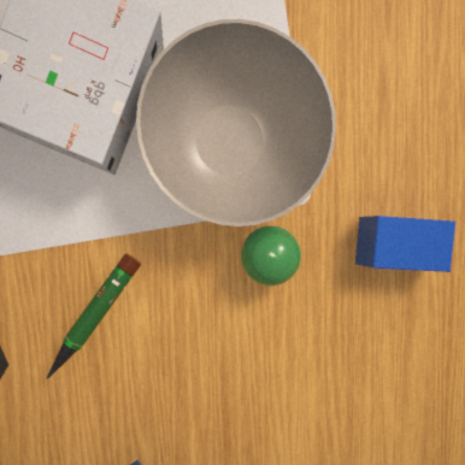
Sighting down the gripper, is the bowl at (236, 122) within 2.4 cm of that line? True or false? False.
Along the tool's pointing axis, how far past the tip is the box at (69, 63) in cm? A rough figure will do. About 28 cm.
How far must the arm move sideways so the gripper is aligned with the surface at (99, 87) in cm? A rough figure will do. 11 cm left.
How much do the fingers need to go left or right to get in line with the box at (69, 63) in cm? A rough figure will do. 13 cm left.
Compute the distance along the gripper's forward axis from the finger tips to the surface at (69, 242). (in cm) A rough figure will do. About 27 cm.
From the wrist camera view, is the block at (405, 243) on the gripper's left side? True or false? False.
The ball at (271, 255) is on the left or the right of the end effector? Right.
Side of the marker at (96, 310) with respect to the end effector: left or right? Left.
